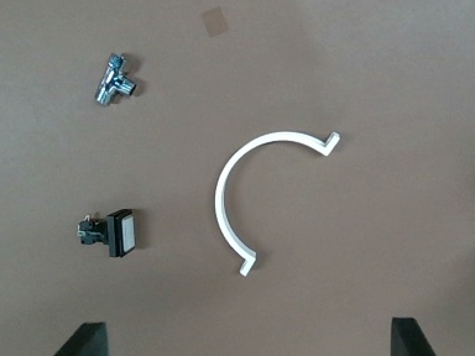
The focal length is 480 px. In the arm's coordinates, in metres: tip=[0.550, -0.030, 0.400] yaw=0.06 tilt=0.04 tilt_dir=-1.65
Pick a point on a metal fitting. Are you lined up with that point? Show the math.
Metal fitting: pixel (114, 82)
Going straight down, the gripper lands at: (275, 157)
Offset right in the image: about -0.180 m
Offset up in the image: about 0.092 m
Image right, in the arm's axes = (cos(yaw), sin(yaw)) = (cos(0.06), sin(0.06)) = (0.998, 0.060)
Image up, in the arm's axes = (-sin(yaw), cos(yaw)) = (-0.060, 0.998)
Move = offset right * image right + offset up * image up = -0.180 * (0.998, 0.060) + 0.092 * (-0.060, 0.998) = (-0.185, 0.081) m
Target = tip + move = (0.550, -0.030) + (-0.185, 0.081) = (0.365, 0.051) m
Distance to move = sqrt((-0.185)^2 + 0.081^2) = 0.202 m
Lined up (within 0.02 m)? 0.202 >= 0.02, so no
